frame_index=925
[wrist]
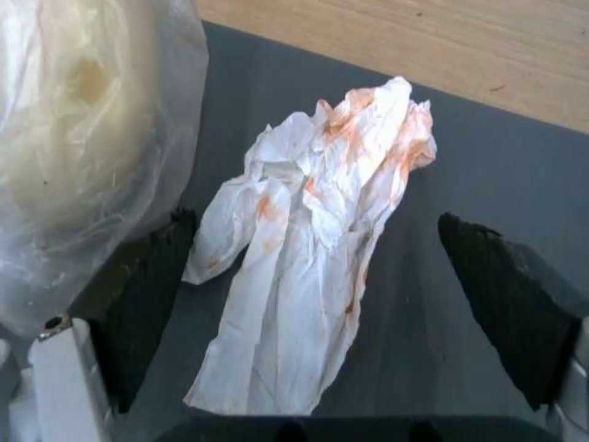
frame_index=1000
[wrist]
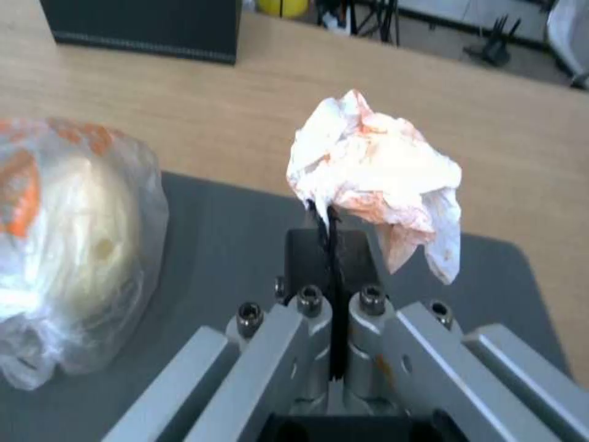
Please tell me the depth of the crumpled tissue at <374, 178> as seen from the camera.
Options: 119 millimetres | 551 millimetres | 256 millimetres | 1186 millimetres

119 millimetres

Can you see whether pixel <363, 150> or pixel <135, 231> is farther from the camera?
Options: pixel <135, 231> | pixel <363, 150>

pixel <135, 231>

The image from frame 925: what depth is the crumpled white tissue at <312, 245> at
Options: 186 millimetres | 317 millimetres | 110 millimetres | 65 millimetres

110 millimetres

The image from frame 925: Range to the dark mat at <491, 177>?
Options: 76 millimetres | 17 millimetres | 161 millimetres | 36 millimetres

161 millimetres

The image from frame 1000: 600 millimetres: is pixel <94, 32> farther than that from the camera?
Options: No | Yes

No

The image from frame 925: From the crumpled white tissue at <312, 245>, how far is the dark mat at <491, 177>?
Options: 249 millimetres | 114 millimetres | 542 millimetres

114 millimetres

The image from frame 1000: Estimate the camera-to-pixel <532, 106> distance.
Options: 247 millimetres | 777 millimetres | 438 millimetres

438 millimetres

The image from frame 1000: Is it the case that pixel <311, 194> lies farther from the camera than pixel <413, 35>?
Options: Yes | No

No

